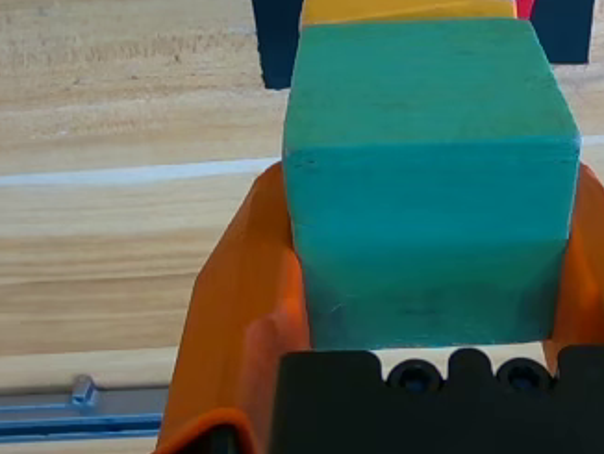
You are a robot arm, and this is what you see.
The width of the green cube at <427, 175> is 0.04 metres.
